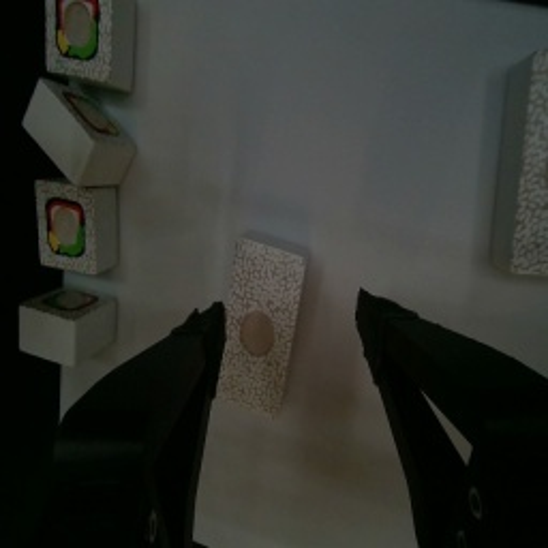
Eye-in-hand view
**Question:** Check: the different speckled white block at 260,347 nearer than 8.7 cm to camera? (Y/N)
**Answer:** N

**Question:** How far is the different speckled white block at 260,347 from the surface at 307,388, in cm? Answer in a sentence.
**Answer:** The vector from the different speckled white block at 260,347 to the surface at 307,388 has a length of 4.0 cm.

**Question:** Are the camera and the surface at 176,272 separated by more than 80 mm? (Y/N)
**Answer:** Y

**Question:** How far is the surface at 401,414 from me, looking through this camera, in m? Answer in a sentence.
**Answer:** The camera is separated from the surface at 401,414 by 0.113 m.

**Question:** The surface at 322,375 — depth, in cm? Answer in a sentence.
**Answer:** From the lens, the surface at 322,375 is about 19.6 cm away.

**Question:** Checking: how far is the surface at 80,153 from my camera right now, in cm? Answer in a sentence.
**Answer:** The surface at 80,153 has a depth from the camera of 16.7 cm.

